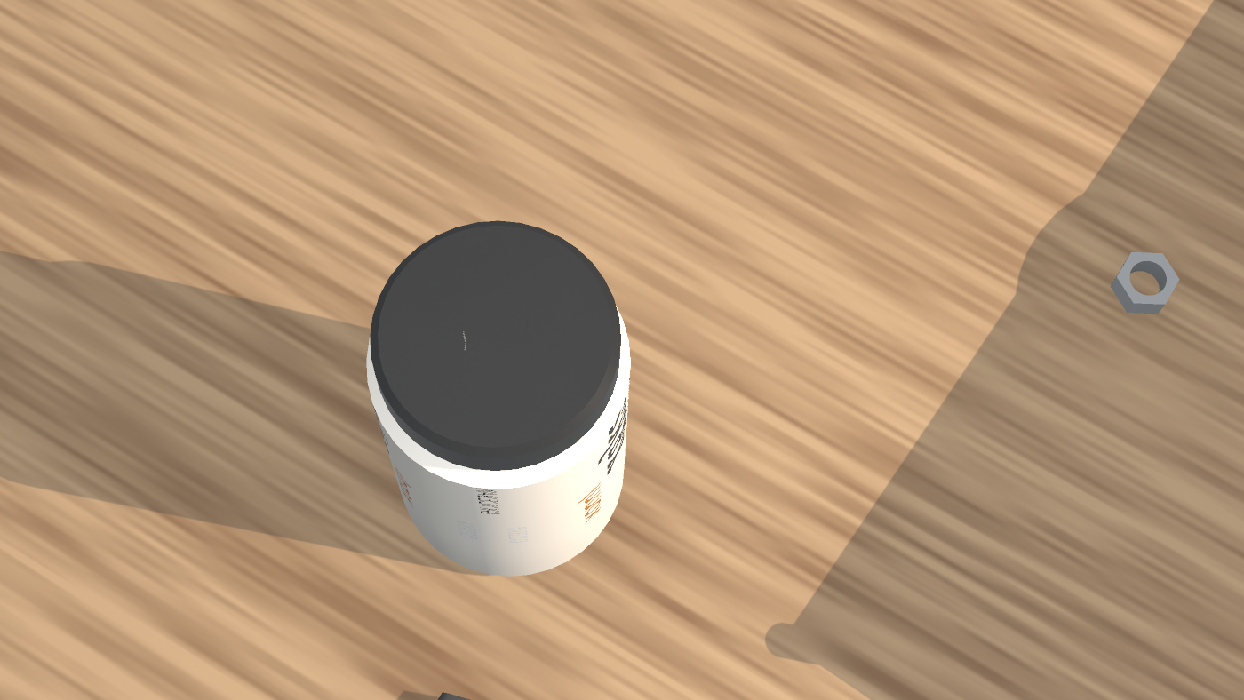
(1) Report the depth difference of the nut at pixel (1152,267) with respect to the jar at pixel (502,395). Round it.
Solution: My estimate is 14 cm.
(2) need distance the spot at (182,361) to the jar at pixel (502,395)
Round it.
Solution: Roughly 16 cm.
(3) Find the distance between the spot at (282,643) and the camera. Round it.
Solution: I'd estimate 60 cm.
